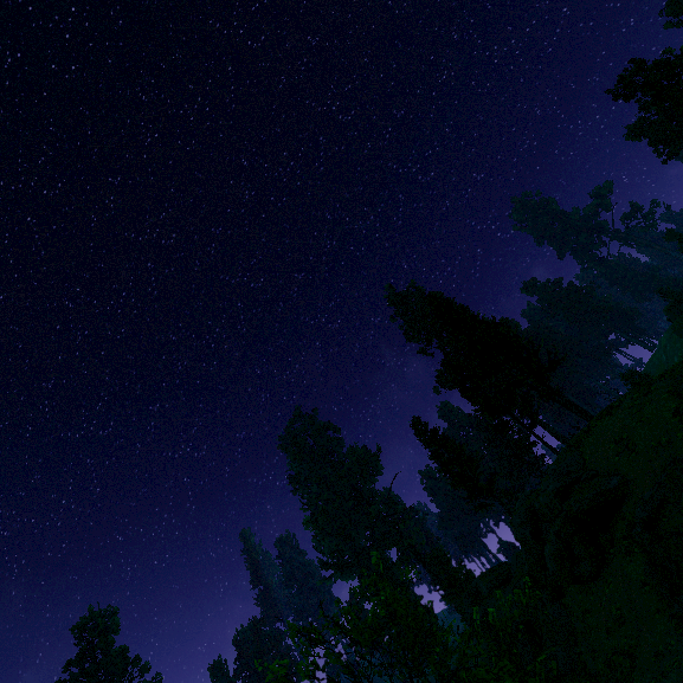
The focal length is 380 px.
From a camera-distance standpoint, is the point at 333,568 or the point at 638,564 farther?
the point at 333,568

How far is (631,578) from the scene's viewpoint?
1784 cm

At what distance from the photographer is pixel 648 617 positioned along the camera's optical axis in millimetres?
16642

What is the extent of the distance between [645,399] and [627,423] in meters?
1.59

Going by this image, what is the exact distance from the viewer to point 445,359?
44.3 meters

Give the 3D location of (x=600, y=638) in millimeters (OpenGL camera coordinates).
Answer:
(13821, -15825, -20079)

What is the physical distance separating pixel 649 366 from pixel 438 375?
140 ft

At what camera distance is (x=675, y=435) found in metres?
17.9

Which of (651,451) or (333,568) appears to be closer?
(651,451)

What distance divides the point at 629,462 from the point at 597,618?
29.4 ft

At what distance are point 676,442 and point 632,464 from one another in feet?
7.29

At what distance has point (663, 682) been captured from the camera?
14.7 m

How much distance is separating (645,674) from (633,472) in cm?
823

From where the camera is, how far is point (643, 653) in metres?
16.4

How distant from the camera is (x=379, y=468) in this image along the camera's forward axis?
75.8 meters

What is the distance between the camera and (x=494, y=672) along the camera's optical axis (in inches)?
262

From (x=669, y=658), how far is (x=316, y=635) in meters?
15.9

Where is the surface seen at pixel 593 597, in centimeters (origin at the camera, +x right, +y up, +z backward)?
(1368, -1386, -2048)

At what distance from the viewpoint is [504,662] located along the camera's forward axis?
8058 millimetres

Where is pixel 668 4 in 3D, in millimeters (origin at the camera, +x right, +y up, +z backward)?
(55977, 57739, -67366)
